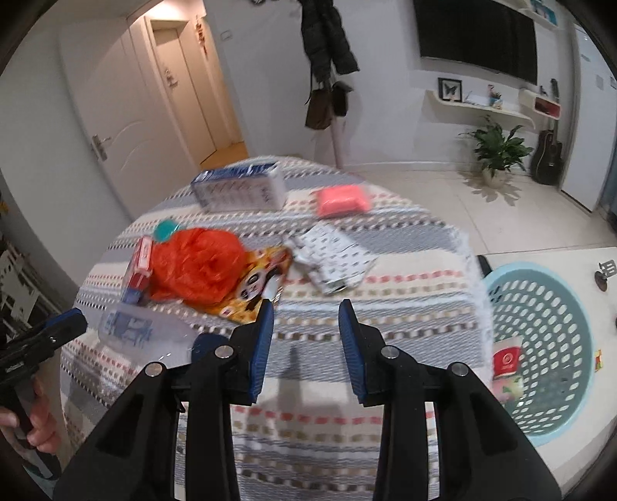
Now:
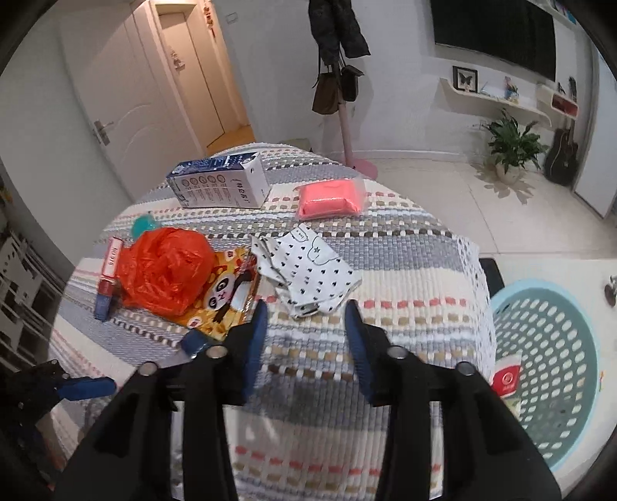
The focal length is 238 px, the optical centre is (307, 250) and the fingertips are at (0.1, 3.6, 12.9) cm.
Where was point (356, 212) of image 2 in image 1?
[365, 211]
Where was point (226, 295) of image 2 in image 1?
[258, 287]
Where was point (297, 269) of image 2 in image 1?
[323, 256]
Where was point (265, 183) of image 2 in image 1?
[284, 189]
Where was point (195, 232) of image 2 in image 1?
[225, 232]
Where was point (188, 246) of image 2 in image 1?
[224, 242]
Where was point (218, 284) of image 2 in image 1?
[249, 278]
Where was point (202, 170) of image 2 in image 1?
[227, 177]
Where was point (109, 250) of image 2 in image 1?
[141, 246]
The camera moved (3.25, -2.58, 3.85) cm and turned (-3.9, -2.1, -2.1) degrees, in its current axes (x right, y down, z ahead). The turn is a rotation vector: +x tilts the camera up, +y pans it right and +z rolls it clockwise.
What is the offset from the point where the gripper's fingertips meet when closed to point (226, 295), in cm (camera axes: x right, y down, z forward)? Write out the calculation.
In image 1: (258, 287)
Lens distortion: too large to triangulate
Estimated depth: about 19.2 cm
Right of the camera: about -6.9 cm
Down from the camera: about 3.8 cm
From the fingertips = (right, down, depth) - fingertips = (-6.9, 3.8, 19.2) - (0.1, 3.6, 12.9) = (-7.0, 0.2, 6.3) cm
Would the fingertips close on that exact spot? no
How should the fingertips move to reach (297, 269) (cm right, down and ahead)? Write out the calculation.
In image 1: (323, 256)
Lens distortion: small
With the camera's turn undone = (323, 256) rotated by (3.9, 2.1, 2.1) degrees = (332, 241)
Shift in x = 332 - 297 = 35 px
Pixels from centre = 332 - 307 = 25 px
Depth = (focal length * move right - pixels from centre * move ahead) / shift = (238 * 3.25 - 25 * 3.85) / 35 = (773.5 - 96.25) / 35 = 677.25 / 35 = 19.4 cm
Right of the camera = (x - centre x) * depth / focal length = (297 - 307) * 19.4 / 238 = -0.8 cm
Down from the camera = (y - centre y) * depth / focal length = (269 - 250) * 19.4 / 238 = 1.5 cm
From the fingertips = (right, down, depth) - fingertips = (-0.8, 1.5, 19.4) - (0.1, 3.6, 12.9) = (-0.9, -2.1, 6.5) cm
Would the fingertips close on that exact spot? no
